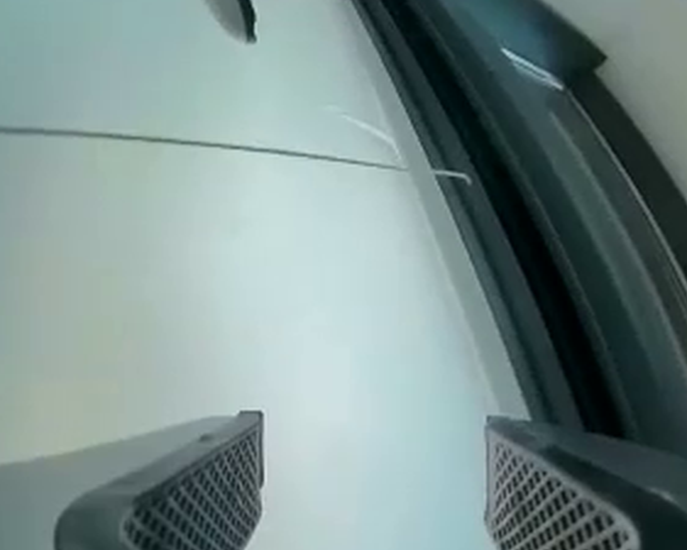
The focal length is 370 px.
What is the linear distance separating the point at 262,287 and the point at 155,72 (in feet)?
0.536

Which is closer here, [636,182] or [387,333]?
[387,333]

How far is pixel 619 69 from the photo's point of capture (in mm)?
667

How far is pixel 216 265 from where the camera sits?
178 millimetres

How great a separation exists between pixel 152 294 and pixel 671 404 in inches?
9.65

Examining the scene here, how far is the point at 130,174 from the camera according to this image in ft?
0.572

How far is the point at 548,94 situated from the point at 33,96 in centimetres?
86.9

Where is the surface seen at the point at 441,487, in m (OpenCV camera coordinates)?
(0.051, 0.114, 0.181)

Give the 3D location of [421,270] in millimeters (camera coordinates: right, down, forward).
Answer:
(52, -3, 240)

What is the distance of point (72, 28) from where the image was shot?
0.190 meters

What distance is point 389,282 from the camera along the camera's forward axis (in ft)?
0.734

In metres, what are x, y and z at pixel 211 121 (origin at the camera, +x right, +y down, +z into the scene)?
(-0.084, -0.095, 0.213)

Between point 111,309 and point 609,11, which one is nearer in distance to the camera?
point 111,309

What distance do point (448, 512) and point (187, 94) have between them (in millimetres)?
290

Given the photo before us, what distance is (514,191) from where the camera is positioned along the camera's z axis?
0.589 ft

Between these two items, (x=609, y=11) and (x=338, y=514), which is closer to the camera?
(x=338, y=514)

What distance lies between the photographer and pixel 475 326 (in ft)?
0.785

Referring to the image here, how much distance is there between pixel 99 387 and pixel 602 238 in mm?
238

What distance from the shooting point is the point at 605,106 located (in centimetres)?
69.5

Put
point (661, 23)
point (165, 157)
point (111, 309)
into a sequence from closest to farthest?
point (111, 309), point (165, 157), point (661, 23)

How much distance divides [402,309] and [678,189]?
2.618 ft

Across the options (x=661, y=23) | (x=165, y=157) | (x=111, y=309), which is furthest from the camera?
(x=661, y=23)

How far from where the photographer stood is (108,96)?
0.606 feet
